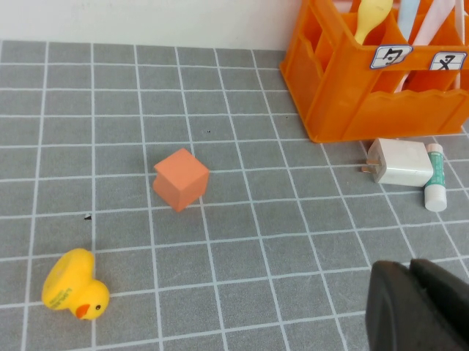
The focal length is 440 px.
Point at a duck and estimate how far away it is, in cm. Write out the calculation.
Pixel: (70, 288)
Edge pixels: (49, 272), (109, 293)
Size in pixels = √((109 − 49)² + (293 − 272)²) = 64 px
Actual size ≈ 4.8 cm
Distance = focal length × actual size ÷ size in pixels = 440 × 4.8 ÷ 64 = 33.0 cm
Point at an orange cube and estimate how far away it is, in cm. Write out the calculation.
Pixel: (181, 180)
Edge pixels: (161, 197), (198, 160)
Size in pixels = √((198 − 161)² + (197 − 160)²) = 52 px
Actual size ≈ 4.8 cm
Distance = focal length × actual size ÷ size in pixels = 440 × 4.8 ÷ 52 = 40.6 cm
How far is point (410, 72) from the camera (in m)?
0.47
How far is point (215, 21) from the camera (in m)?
0.54
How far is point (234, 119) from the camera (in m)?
0.50
